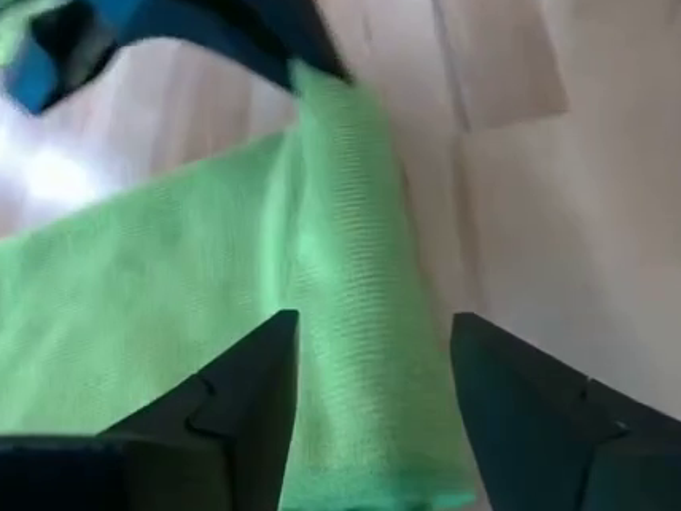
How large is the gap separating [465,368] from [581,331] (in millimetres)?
55

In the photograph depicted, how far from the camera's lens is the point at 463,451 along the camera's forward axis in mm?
134

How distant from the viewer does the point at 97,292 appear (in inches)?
7.96

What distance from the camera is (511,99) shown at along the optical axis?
0.173 meters

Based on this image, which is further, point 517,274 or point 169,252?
point 169,252

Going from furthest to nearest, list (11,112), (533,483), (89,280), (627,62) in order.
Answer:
(11,112), (89,280), (627,62), (533,483)

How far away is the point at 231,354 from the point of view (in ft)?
0.267

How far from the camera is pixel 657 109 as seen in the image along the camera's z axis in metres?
0.153

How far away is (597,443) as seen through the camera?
5.9 centimetres

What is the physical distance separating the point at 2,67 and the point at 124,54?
10.1cm

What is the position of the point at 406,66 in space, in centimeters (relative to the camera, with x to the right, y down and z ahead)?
(2.5, -7.2, 19.5)

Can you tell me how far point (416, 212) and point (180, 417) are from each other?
12.0 cm

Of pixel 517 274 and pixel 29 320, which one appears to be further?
pixel 29 320

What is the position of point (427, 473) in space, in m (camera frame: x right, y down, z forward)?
(0.021, 0.054, 0.128)

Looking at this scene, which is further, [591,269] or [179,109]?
[179,109]

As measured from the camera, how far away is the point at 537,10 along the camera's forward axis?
0.185 m

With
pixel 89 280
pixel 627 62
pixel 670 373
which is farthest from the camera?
pixel 89 280

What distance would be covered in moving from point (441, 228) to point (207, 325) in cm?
8.5

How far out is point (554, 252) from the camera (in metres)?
0.146

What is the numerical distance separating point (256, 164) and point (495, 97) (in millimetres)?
91

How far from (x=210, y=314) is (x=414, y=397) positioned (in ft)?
0.261

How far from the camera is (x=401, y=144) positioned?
0.181 metres

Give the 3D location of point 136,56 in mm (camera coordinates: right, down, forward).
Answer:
(-106, -103, 263)
